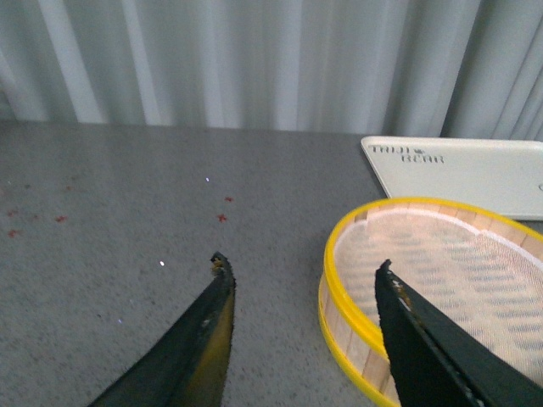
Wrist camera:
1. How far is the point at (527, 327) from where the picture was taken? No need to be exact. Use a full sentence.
The point at (527, 327) has a depth from the camera of 11 in.
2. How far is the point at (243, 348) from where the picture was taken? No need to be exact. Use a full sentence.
The point at (243, 348) has a depth from the camera of 11 in.
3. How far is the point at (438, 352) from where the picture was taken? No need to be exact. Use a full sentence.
The point at (438, 352) has a depth from the camera of 3 in.
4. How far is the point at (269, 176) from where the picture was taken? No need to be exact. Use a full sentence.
The point at (269, 176) has a depth from the camera of 22 in.
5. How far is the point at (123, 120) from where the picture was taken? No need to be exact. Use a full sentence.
The point at (123, 120) has a depth from the camera of 29 in.
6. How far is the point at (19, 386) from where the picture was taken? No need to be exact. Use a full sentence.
The point at (19, 386) has a depth from the camera of 10 in.
